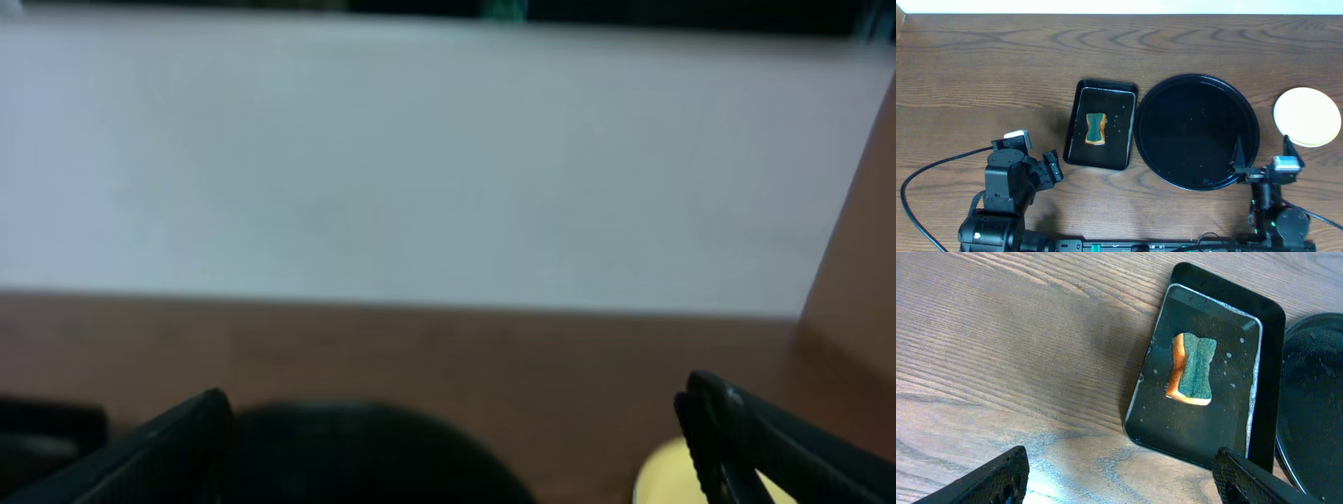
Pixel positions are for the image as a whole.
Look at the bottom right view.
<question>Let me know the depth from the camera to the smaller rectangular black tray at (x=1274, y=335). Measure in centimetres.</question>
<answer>approximately 34 centimetres</answer>
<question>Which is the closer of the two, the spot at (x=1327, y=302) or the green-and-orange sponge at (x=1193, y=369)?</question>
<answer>the green-and-orange sponge at (x=1193, y=369)</answer>
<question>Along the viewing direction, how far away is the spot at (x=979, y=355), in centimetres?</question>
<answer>approximately 27 centimetres</answer>
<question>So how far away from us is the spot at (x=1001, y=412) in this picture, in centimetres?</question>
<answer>approximately 26 centimetres</answer>
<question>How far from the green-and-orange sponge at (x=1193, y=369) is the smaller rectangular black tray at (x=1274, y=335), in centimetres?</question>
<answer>approximately 15 centimetres</answer>
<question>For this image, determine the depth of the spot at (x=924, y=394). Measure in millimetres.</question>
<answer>approximately 249 millimetres</answer>
